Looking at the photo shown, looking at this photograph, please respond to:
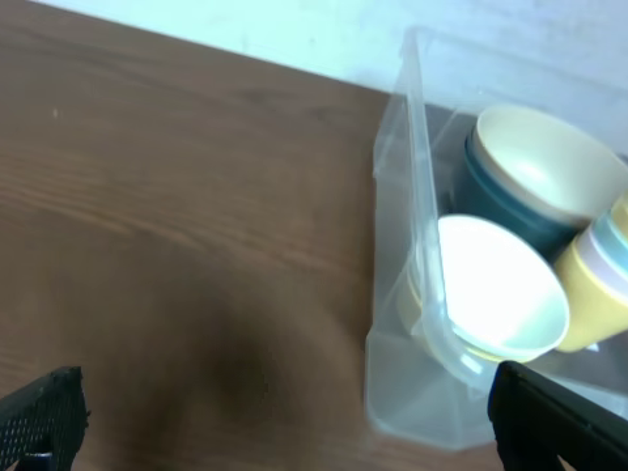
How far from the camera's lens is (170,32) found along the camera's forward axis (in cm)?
57.4

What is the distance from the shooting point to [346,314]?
1.171ft

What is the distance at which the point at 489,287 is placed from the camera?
370 mm

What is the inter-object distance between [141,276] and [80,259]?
0.161 ft

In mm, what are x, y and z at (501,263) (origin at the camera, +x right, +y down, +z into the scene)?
(155, 23, 367)

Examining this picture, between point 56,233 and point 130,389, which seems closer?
point 130,389

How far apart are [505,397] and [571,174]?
45.7cm

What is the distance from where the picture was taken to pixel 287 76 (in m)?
0.587

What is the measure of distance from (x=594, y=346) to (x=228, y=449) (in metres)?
0.354

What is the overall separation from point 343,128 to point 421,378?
0.363 meters

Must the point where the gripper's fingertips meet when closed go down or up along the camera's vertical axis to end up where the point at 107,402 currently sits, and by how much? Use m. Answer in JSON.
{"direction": "down", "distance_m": 0.072}

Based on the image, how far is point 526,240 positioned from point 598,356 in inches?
5.23

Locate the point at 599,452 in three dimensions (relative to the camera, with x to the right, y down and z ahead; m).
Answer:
(0.043, 0.032, 0.067)

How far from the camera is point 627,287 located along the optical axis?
31.6cm

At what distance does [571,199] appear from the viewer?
448mm

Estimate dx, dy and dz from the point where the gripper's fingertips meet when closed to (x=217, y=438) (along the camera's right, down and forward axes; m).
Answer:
(-0.052, 0.095, 0.170)

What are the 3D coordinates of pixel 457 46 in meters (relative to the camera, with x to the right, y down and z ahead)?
(0.148, -0.197, 0.455)

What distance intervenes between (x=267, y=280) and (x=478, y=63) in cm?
32.3

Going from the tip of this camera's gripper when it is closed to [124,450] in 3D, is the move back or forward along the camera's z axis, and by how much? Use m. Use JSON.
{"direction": "forward", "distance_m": 0.148}

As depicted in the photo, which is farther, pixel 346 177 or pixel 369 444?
pixel 346 177

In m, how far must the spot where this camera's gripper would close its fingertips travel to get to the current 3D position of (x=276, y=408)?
0.212

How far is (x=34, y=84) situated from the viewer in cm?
43.2

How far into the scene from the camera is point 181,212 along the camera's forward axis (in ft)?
1.231

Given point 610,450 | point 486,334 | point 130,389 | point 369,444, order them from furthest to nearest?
point 486,334, point 369,444, point 130,389, point 610,450

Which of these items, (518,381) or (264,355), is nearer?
(518,381)

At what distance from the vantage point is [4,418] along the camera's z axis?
0.215 feet

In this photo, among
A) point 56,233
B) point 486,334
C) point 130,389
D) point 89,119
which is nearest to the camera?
point 130,389
